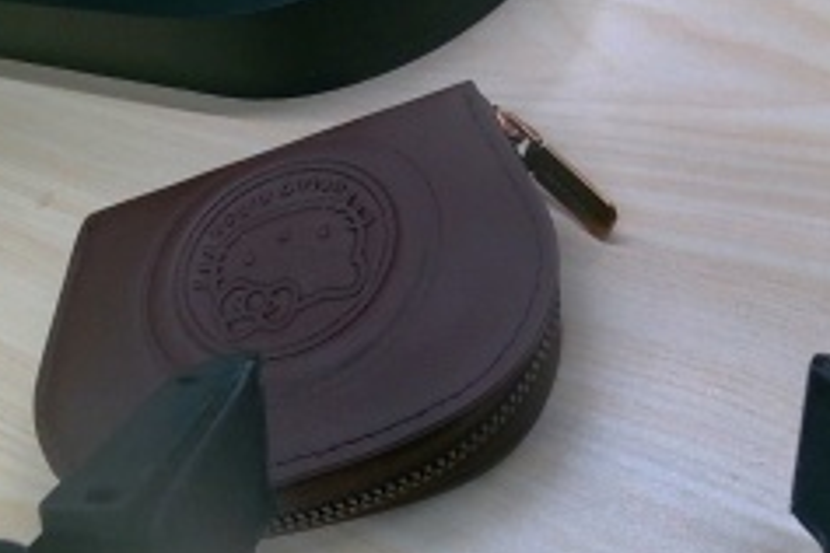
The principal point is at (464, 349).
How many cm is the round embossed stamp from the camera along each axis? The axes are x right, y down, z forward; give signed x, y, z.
(-3.6, -2.1, 15.5)
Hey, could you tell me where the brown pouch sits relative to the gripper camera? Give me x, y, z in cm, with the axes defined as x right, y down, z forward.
(-2.3, -1.8, 15.0)
